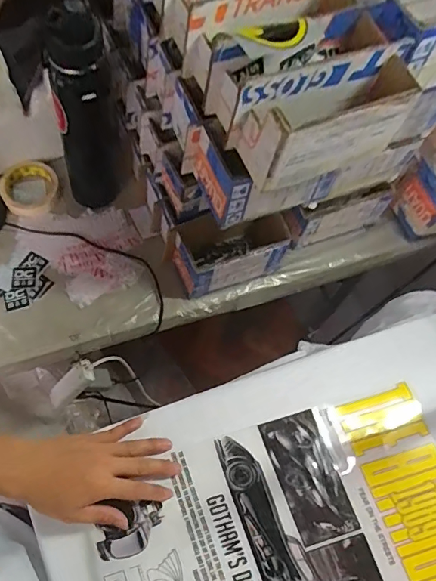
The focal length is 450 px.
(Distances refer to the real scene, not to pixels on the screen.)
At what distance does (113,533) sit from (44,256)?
488 mm

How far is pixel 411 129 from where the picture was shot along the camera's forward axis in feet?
2.36

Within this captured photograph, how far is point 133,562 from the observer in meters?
0.40

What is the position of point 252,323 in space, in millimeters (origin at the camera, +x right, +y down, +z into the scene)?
(109, 143, 1636)

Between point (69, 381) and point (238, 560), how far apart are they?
17.72 inches

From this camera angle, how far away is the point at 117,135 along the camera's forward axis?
2.790 feet

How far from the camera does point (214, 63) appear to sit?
0.53 m

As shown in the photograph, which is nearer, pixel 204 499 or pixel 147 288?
pixel 204 499

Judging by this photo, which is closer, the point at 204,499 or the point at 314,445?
the point at 204,499

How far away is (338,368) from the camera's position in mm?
567

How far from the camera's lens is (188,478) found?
1.525 feet

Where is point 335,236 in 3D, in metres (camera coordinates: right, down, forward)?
(0.183, -0.068, 0.836)

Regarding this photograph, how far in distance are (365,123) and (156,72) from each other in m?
0.30

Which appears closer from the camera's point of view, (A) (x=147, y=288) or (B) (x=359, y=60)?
(B) (x=359, y=60)

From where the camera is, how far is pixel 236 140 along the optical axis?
0.55 m

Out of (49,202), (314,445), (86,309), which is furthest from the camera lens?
(49,202)

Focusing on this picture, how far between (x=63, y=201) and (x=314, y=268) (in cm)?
44.1

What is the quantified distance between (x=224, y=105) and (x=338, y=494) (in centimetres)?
45.2

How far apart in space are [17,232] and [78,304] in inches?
7.08

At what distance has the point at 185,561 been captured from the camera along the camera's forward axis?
413 millimetres

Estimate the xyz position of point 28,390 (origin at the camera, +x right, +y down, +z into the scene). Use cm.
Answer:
(-47.0, 24.7, 101.8)

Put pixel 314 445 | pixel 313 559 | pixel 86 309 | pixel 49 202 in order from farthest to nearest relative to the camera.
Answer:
1. pixel 49 202
2. pixel 86 309
3. pixel 314 445
4. pixel 313 559

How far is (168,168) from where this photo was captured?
0.71m
